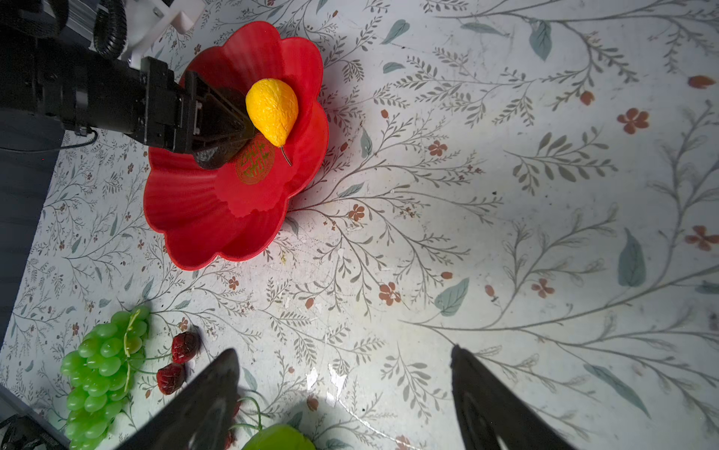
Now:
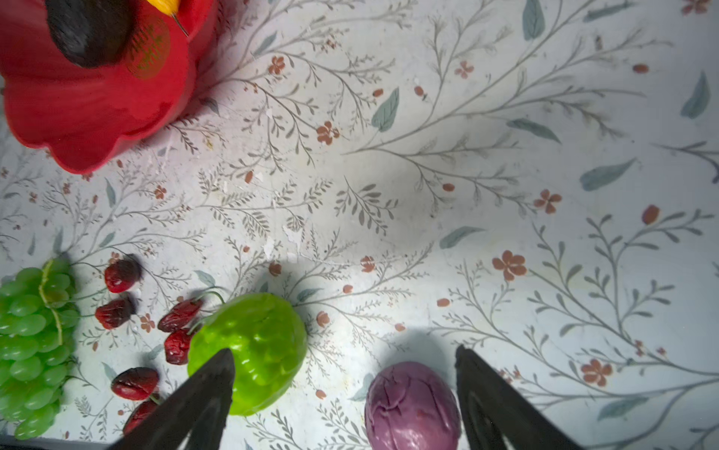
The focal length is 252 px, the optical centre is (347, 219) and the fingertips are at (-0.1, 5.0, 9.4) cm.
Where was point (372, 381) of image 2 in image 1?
out of view
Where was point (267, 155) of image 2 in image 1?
[330, 290]
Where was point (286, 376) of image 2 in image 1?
out of view
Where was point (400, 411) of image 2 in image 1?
out of view
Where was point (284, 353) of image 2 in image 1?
out of view
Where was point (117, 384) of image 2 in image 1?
out of view
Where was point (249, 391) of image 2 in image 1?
out of view
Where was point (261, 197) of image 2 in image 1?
[316, 326]
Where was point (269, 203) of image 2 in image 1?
[321, 335]
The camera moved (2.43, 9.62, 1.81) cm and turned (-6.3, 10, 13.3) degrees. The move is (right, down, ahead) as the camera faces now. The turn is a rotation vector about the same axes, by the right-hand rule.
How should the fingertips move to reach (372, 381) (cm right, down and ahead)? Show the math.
In image 1: out of view, so can't triangulate
Depth by eye ≈ 17.4 cm
Right of the camera ≈ 1.8 cm
Down from the camera ≈ 10.5 cm
Offset = (right, down, depth) - fingertips = (1.8, 10.5, 17.4) - (-0.1, 5.0, 9.4) = (1.9, 5.5, 8.0) cm
Would the fingertips close on that exact spot? no
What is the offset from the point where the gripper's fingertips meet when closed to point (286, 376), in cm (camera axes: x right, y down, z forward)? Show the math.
In image 1: out of view, so can't triangulate
Depth by eye ≈ 16.7 cm
Right of the camera ≈ -4.1 cm
Down from the camera ≈ 9.8 cm
Offset = (right, down, depth) - fingertips = (-4.1, 9.8, 16.7) - (-0.1, 5.0, 9.4) = (-4.0, 4.8, 7.3) cm
Would the fingertips close on that exact spot? no
